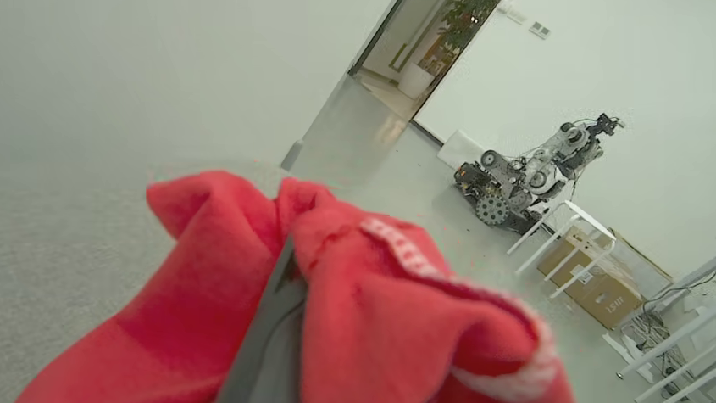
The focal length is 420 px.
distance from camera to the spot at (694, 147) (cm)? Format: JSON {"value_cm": 304.2}
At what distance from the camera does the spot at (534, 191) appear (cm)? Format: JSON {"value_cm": 295.2}
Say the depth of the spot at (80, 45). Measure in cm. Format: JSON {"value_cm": 54.0}
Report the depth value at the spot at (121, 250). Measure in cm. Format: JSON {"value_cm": 32.5}
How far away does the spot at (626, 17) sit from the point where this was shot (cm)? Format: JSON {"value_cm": 304.3}
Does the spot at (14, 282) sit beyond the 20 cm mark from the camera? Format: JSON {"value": true}
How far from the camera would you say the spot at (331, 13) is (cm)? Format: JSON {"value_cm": 93.0}
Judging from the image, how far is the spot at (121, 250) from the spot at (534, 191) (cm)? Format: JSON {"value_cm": 297.2}
